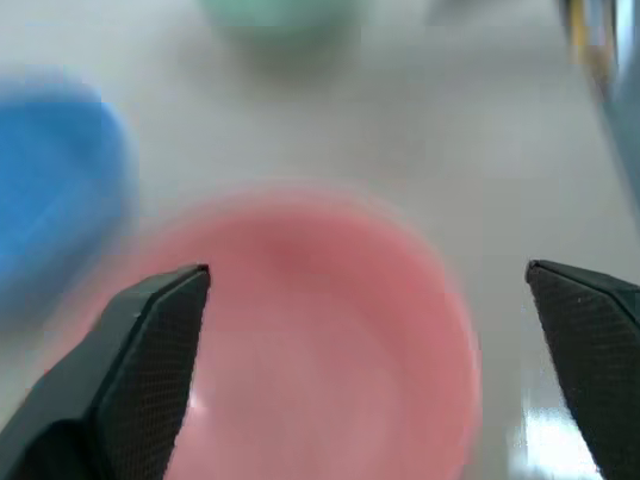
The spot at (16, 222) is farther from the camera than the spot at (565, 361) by 7.3in.
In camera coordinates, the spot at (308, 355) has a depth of 8.4in.
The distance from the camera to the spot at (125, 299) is 3.0in.
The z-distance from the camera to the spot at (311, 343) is 8.4in.
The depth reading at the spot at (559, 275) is 3.5in.
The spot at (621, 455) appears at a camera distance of 2.7in.
